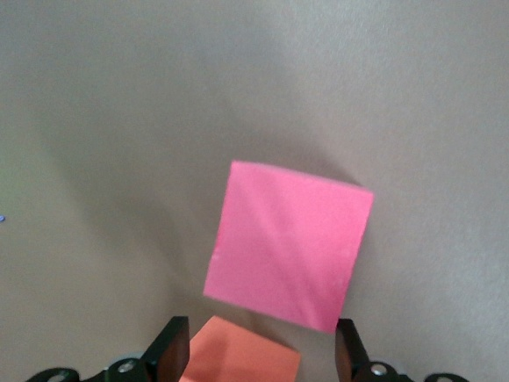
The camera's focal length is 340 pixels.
[request] how far do I still have to push forward to be even with the orange block at pixel column 239, row 375
Answer in millimeters. Number only.
[reply] 5
[request] In the wrist image, what vertical offset does the orange block at pixel column 239, row 375 have from the end effector's pointing axis? Answer in millimeters. Number only. Count down as positive.
[reply] 20
[request] does the tool need to go right to center on the orange block at pixel column 239, row 375
Yes or no?
[reply] no
